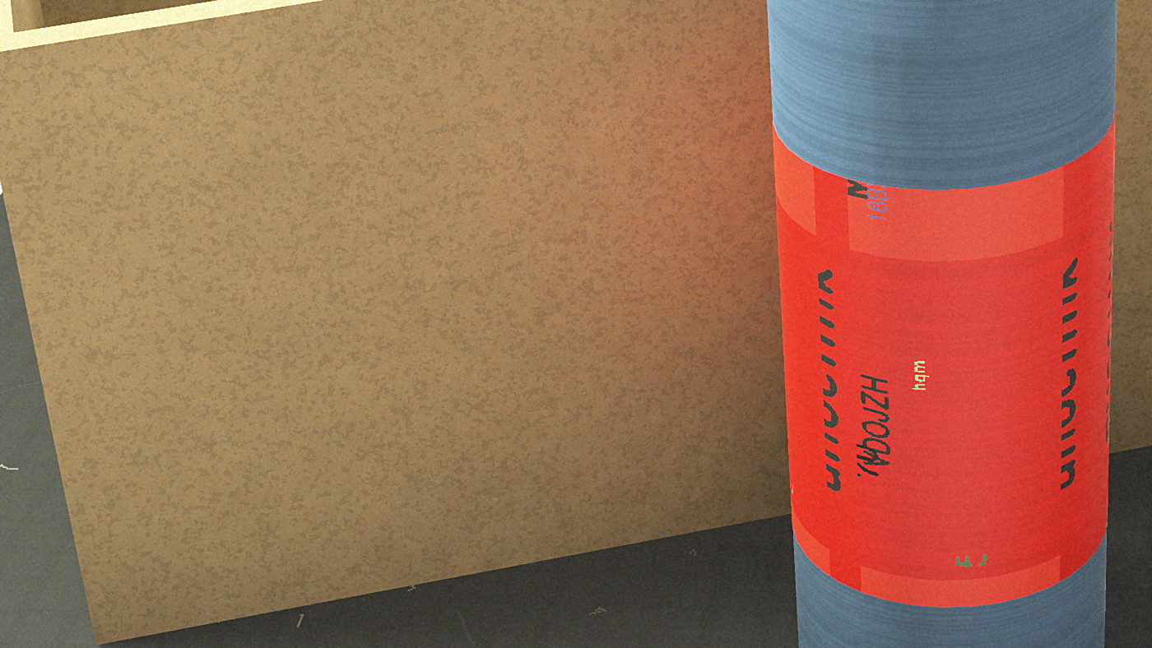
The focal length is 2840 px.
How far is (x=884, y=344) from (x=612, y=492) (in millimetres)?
143

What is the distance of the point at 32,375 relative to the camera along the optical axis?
33.90 inches

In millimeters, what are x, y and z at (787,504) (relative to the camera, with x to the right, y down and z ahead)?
(57, 49, 764)

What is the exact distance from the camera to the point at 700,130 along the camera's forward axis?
0.703 meters

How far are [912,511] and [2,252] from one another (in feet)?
1.293

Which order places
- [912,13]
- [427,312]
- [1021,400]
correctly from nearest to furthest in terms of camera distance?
1. [912,13]
2. [1021,400]
3. [427,312]

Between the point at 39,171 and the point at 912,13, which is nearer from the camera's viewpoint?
the point at 912,13

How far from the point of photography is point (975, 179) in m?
0.601

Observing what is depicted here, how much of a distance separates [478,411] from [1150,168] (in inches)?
7.30

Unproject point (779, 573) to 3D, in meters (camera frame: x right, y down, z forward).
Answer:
(0.053, 0.065, 0.743)

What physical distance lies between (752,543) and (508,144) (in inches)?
5.34

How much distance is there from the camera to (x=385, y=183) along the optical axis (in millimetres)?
692

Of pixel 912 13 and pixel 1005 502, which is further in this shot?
pixel 1005 502

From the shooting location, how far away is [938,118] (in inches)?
23.39

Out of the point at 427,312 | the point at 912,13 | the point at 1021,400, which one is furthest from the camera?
the point at 427,312

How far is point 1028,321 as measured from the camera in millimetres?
622

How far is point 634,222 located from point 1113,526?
155mm

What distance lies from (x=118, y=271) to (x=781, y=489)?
0.191 m

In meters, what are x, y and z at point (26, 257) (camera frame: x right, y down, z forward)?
(-0.132, -0.016, 0.681)

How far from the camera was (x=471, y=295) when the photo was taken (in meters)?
0.712

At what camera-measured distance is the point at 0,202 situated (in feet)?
3.154

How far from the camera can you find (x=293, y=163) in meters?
0.684

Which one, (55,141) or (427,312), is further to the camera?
(427,312)
